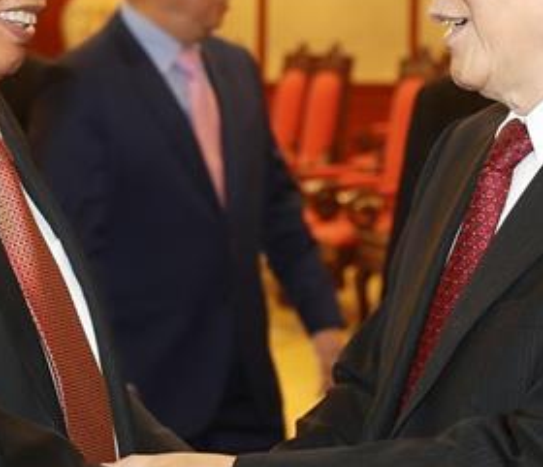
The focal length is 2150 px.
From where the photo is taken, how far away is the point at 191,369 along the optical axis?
4576 mm

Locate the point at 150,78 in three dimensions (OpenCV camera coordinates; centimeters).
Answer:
(-27, -34, 472)

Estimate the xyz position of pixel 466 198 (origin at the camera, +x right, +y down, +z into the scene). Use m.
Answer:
(0.23, -0.04, 2.60)

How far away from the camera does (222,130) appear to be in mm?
4795

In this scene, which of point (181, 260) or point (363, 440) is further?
point (181, 260)

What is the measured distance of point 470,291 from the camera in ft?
7.72

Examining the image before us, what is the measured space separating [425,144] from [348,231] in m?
6.55

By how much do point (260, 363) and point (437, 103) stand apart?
0.84 metres

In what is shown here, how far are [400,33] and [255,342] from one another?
1257 cm

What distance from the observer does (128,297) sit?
15.3 feet

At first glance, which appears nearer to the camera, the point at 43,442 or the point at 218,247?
the point at 43,442

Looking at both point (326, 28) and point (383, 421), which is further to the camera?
point (326, 28)

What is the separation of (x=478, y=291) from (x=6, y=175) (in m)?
0.59

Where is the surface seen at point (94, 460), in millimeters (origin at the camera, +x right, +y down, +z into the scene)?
(-210, 268, 2547)

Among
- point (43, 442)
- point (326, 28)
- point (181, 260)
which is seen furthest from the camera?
point (326, 28)

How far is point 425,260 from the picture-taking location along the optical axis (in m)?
2.60

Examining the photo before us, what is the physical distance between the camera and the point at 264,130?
16.2 ft

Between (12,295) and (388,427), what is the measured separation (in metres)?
0.47

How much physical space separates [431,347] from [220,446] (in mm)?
2199

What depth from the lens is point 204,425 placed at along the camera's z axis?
4585mm

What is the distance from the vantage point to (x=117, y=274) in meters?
4.66

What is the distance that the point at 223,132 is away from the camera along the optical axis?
4787 millimetres

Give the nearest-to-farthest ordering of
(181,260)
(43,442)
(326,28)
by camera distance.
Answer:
(43,442)
(181,260)
(326,28)
